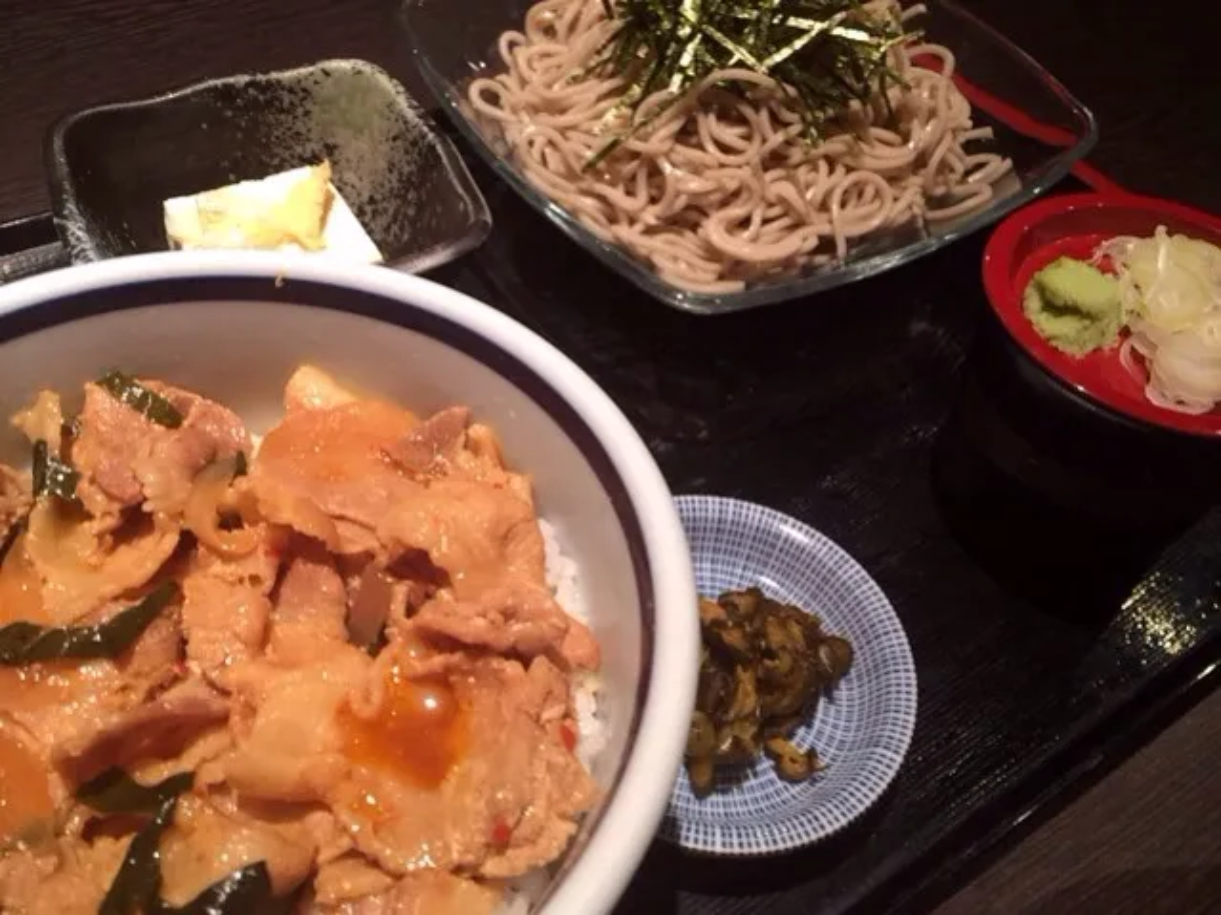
A string stretched from the small blue and white dish at pixel 837,721 to the square black dish at pixel 264,144 would measure 258 mm.
The distance between the lens and the small blue and white dish at pixel 837,721 is 446 mm.
The distance from the camera to the square black dish at pixel 264,144 comes out to 550 mm.
Of the spot at 755,484 and the spot at 235,488, the one farther from the camera is the spot at 755,484.
The estimated distance from the spot at 755,484 to the spot at 235,488 is 172 mm.
The spot at 394,516 is at a depth of 366 mm.
The distance between the lens and the spot at 658,732 is 336 mm.
